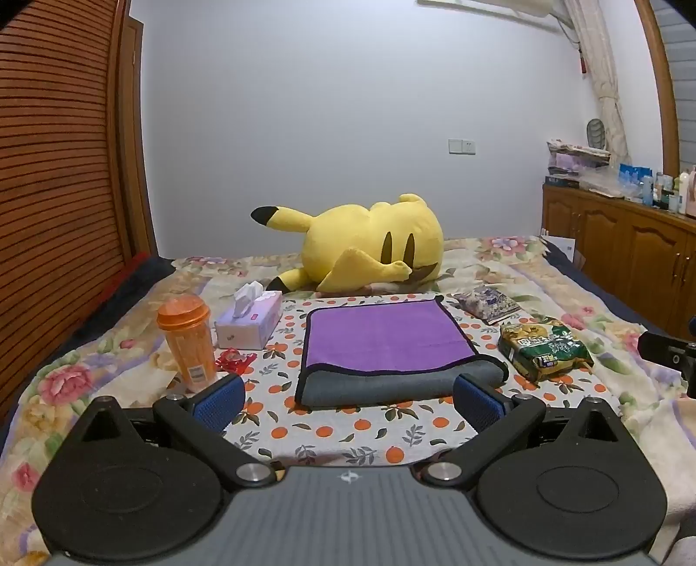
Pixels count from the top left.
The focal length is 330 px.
(1) State how much farther from the camera the yellow plush toy at (x=370, y=244) is than the purple towel at (x=383, y=335). Report lengths in centimeters. A rough figure will do. Just the number.
Solution: 23
(2) The green snack bag at (x=544, y=348) is how far from the camera, in centimeters? A rough figure will do. Just the number.
Solution: 45
(3) Need depth of the purple packet at (x=487, y=302) from the camera. Report lengths in centimeters. A rough figure will do. Just the number.
Solution: 65
(4) Work out how far the tissue box at (x=250, y=320) is from the red wrapper at (x=235, y=360). Report lengths in centimeters. A rough figure will do. Just the number.
Solution: 8
(5) Not the pixel distance, the real one: how far is the green snack bag at (x=544, y=348) from the orange-print cloth at (x=348, y=431), in centimeters? A rough figure will do. Just the number.
Solution: 33
(6) What is the true 3D distance from the orange bottle at (x=187, y=340) to the spot at (x=419, y=126), in centimeters? A rough figure will do. Just the number.
Solution: 177
(7) Camera-to-orange-print cloth at (x=348, y=431) range, in centimeters? A rough figure will do. Just the number.
Solution: 38
(8) Answer this for the image: the orange bottle at (x=187, y=340) closer to the camera than the spot at (x=530, y=301)? Return a boolean.
Solution: True
